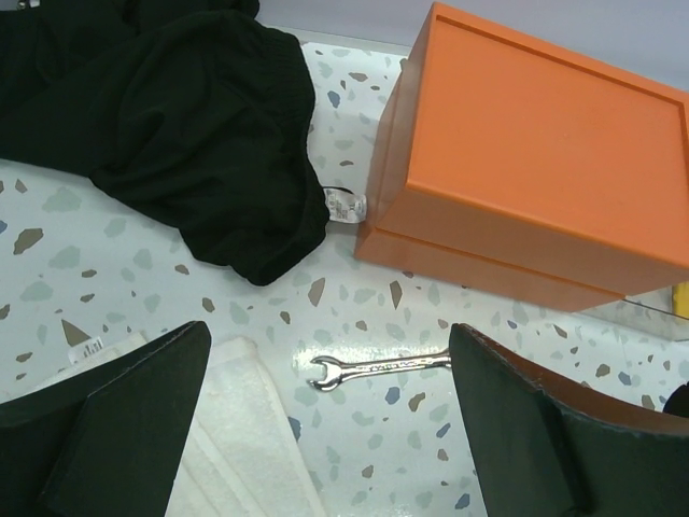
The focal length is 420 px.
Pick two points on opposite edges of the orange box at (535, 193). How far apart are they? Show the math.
True size ≈ 21.0 cm
Edges: (510, 295), (572, 52)
Apparent size = √((572 - 510)² + (295 - 52)²) = 251 px
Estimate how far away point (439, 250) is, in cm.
33.7
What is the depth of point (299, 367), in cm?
35.2
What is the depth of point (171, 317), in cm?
34.1
